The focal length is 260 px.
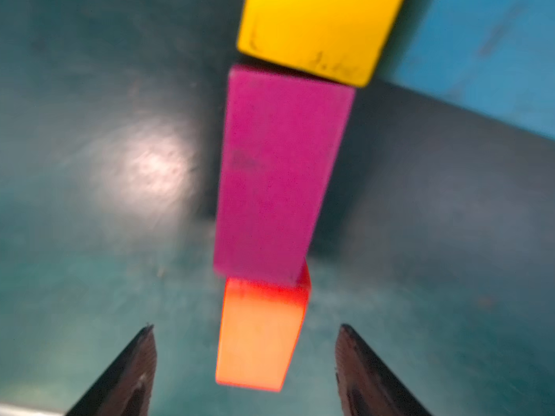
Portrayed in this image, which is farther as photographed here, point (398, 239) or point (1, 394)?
point (1, 394)

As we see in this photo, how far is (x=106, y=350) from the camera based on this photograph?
133 millimetres

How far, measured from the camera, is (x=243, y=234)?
8.4 centimetres

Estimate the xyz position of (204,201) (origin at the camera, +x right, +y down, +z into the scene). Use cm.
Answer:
(-2.7, -0.2, 9.4)

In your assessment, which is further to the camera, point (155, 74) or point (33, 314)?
point (33, 314)

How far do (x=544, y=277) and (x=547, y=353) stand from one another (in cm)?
4.8

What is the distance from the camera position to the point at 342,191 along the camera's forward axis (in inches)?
3.80

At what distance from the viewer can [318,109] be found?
0.227 ft

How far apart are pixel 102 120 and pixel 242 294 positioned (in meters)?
0.073

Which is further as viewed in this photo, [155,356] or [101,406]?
[155,356]

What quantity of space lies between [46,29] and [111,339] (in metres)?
0.131

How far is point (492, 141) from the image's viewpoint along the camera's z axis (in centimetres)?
9.2

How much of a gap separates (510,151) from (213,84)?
0.095 m

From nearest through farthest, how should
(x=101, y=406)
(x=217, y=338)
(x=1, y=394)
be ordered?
(x=101, y=406) < (x=217, y=338) < (x=1, y=394)

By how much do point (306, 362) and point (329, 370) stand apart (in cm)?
1.3

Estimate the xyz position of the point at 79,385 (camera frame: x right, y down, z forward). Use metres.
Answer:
(-0.122, 0.102, 0.149)

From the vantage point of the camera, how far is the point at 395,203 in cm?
10.0

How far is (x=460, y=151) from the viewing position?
0.092 m

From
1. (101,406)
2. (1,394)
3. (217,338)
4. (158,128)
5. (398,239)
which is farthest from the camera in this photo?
(1,394)

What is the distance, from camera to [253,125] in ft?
0.227

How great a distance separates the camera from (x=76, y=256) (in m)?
0.103

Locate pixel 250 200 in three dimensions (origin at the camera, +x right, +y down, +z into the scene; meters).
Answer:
(-0.009, -0.002, 0.079)
